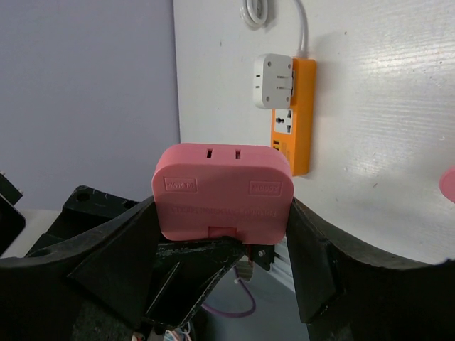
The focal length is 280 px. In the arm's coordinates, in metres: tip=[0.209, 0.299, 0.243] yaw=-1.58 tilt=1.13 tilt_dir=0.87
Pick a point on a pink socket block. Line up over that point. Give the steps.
Pink socket block: at (215, 191)
Where the gripper would land: (434, 156)
Error right in the image ~ 0.015 m (as if seen from straight overhead; perspective puts the point's pixel left of the landing spot)
Error up in the image ~ 0.013 m (as if seen from straight overhead; perspective puts the point's pixel below the landing spot)
Image right, in the arm's axes = (cos(yaw), sin(yaw)) = (cos(-1.58), sin(-1.58)) = (-0.009, -1.000)
Image up, in the arm's axes = (-sin(yaw), cos(yaw)) = (1.000, -0.009)
Move = error right * image right + error up * image up = 0.015 * (-0.009, -1.000) + 0.013 * (1.000, -0.009) = (0.013, -0.015) m
Target = tip + move = (0.209, 0.299) + (0.013, -0.015) = (0.222, 0.284) m
Distance to move = sqrt(0.013**2 + (-0.015)**2) = 0.01985 m
Lined up before moving (within 0.02 m)? 0.01985 < 0.02, so yes
